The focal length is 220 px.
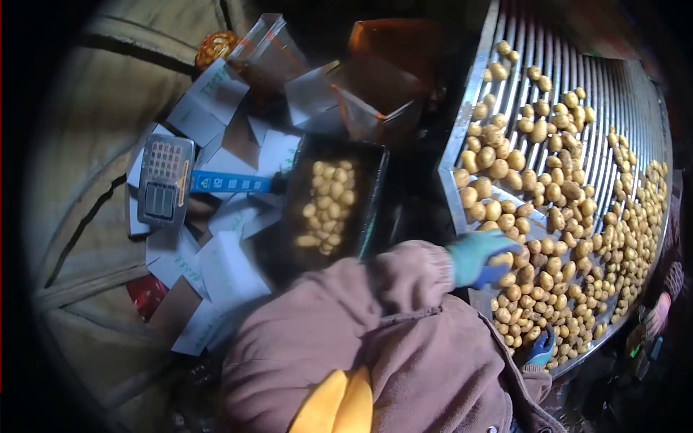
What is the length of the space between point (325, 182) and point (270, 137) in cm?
61.6

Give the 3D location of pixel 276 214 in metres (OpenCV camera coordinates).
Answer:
(-0.430, -0.038, 1.108)

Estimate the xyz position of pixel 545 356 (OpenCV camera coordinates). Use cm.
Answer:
(43.9, 31.8, 30.3)

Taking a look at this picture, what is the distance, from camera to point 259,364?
5.86 inches

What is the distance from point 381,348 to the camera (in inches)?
9.65

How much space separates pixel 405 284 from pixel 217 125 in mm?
1042

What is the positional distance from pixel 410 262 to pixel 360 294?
0.270 feet

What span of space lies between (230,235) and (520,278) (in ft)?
3.970

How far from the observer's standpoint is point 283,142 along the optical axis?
1.051 meters

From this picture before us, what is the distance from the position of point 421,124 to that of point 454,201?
51.3cm

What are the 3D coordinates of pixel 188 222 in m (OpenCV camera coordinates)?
(-0.956, 0.001, 0.972)

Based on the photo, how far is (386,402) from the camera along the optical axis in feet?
0.441

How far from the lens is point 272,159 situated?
1034mm

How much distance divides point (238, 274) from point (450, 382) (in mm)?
1074

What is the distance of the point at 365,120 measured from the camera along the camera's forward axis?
707 millimetres

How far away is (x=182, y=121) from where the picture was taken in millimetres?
770

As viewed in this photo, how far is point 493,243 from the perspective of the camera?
0.288 m

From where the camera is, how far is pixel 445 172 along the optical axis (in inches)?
15.37
